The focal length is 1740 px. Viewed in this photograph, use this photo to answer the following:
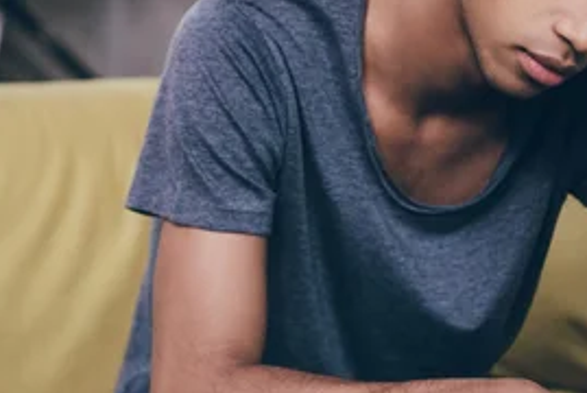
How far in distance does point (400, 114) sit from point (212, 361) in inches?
12.3

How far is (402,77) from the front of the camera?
1527 mm

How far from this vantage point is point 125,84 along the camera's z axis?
2057mm

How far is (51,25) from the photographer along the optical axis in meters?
4.36

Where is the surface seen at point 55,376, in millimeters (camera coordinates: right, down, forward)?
(-257, 194, 1887)

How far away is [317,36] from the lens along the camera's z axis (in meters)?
1.49

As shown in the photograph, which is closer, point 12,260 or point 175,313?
point 175,313

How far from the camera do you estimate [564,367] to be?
2.01m

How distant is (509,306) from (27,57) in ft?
9.00

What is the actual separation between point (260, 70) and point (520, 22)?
0.22 m

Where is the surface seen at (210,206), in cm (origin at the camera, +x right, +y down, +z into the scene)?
(-7, 1, 137)

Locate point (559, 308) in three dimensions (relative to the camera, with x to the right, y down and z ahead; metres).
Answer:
(0.30, 0.13, 1.98)

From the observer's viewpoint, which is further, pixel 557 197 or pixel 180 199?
pixel 557 197

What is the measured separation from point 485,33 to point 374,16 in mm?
141

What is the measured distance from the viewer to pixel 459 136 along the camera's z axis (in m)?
1.57

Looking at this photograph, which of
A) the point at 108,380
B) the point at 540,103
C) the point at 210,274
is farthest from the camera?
the point at 108,380

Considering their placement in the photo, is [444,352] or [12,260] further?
[12,260]

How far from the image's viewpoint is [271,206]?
1.40m

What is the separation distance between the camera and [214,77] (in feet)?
4.67

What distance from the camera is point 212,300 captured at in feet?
4.44

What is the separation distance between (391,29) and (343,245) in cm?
19

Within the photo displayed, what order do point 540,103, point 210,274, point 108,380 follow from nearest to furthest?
point 210,274 → point 540,103 → point 108,380

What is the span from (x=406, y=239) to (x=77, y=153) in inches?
22.2
